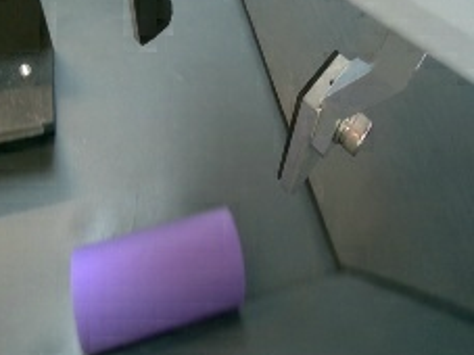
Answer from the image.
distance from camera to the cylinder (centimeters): 19
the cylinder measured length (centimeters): 10
